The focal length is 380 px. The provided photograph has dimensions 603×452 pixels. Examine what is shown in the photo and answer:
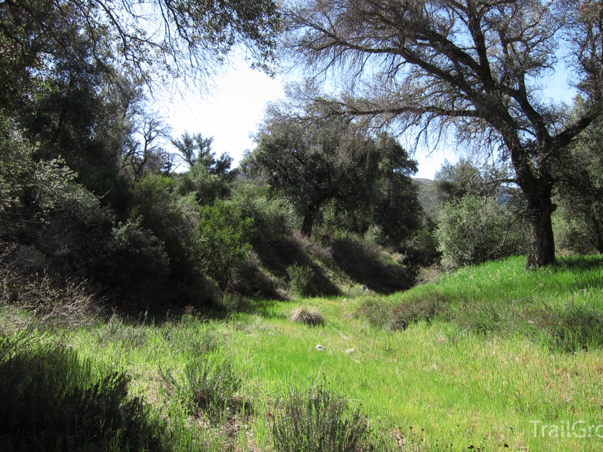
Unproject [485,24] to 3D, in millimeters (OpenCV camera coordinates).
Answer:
(4520, -4955, 9049)

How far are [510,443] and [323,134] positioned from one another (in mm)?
8890

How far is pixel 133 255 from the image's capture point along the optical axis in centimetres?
994

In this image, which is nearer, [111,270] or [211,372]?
[211,372]

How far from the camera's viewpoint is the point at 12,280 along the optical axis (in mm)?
7104

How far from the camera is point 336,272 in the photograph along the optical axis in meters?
22.1

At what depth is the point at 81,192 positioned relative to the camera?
963 cm

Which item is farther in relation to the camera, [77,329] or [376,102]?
[376,102]

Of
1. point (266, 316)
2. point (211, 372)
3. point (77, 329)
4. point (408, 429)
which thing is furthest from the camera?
point (266, 316)

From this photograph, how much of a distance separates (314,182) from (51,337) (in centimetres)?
1917

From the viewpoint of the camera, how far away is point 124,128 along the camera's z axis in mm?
18342

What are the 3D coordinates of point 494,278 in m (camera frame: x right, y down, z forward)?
(5.12, 1.41, 9.79)

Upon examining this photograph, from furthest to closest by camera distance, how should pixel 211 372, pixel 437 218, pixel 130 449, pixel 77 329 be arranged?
pixel 437 218 → pixel 77 329 → pixel 211 372 → pixel 130 449

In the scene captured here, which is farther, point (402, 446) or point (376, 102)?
point (376, 102)

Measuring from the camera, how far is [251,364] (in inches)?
196

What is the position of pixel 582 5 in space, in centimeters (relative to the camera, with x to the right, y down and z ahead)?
(613, -480, 796)

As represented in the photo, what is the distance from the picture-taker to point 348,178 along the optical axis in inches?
924

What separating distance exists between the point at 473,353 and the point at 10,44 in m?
7.40

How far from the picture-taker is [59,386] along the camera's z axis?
3.16 m

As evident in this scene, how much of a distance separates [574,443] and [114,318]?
6.51 m

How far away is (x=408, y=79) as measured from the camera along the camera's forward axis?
967cm

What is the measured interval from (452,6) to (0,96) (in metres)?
8.76

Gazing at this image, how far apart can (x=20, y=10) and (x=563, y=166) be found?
1029 cm
